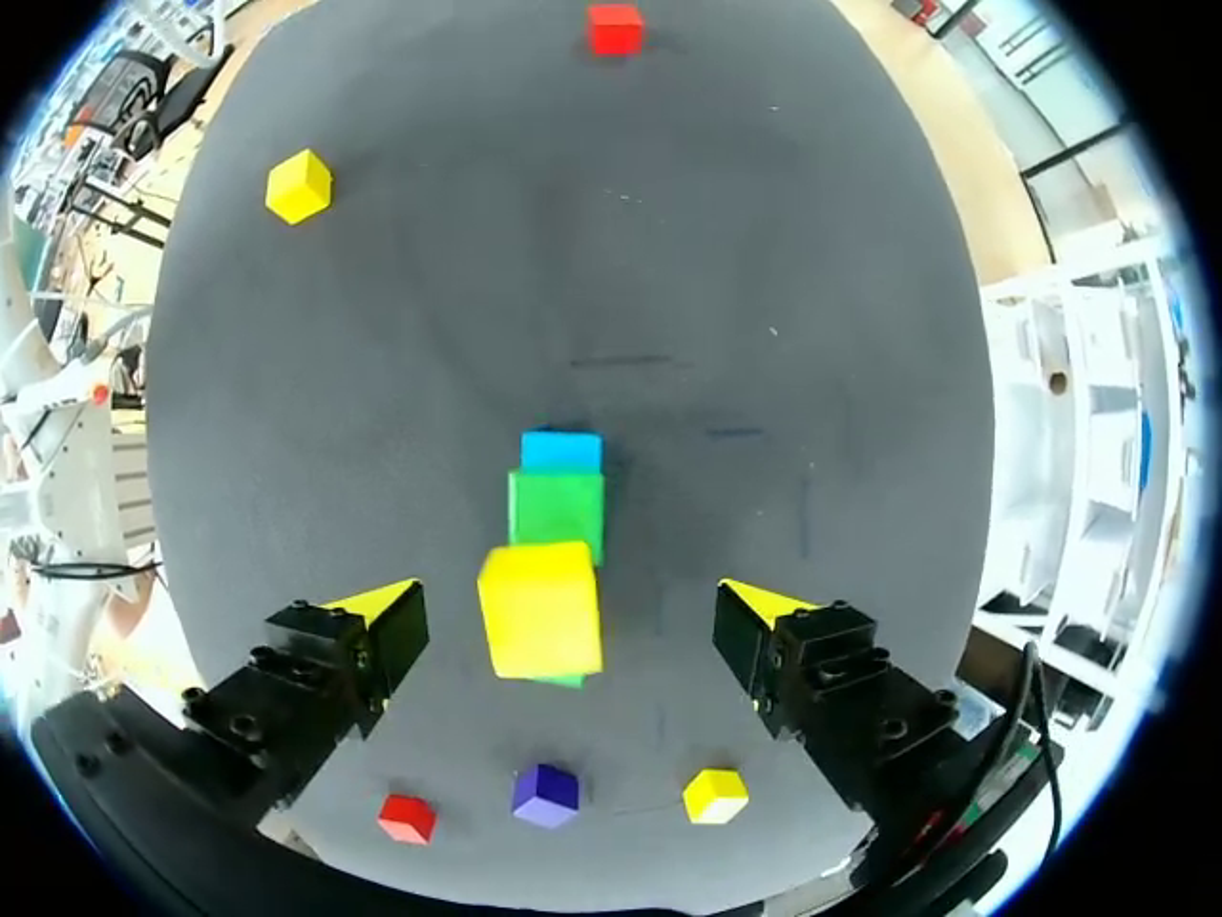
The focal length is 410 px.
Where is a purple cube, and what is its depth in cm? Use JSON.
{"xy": [545, 791], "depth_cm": 17.0}
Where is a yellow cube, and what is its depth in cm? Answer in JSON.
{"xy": [537, 587], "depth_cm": 9.7}
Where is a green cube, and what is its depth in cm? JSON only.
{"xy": [554, 507], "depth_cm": 12.7}
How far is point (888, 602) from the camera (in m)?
0.193
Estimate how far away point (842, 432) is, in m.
0.186
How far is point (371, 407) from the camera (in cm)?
18.0
